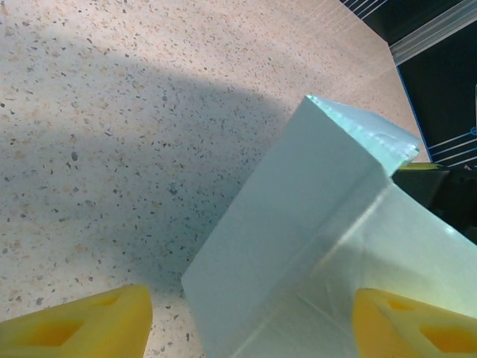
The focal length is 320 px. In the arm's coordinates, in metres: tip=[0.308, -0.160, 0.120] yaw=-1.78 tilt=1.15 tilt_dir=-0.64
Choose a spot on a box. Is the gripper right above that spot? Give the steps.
Box: at (314, 235)
Spot straight below the gripper: (105, 327)
Gap right in the image ≈ 0.011 m
Gap up in the image ≈ 0.020 m
Image right, in the arm's axes = (cos(yaw), sin(yaw)) = (cos(-1.78), sin(-1.78)) = (-0.208, -0.978)
Image up, in the arm's axes = (-sin(yaw), cos(yaw)) = (0.978, -0.208)
Move = gap right × image right + gap up × image up = 0.011 × (-0.208, -0.978) + 0.020 × (0.978, -0.208) = (0.017, -0.015) m
Goal = tip + move = (0.308, -0.160) + (0.017, -0.015) = (0.325, -0.175) m
Distance to move = √(0.017² + (-0.015)²) = 0.023 m
Lined up (within 0.02 m)? 0.023 ≥ 0.02, so no
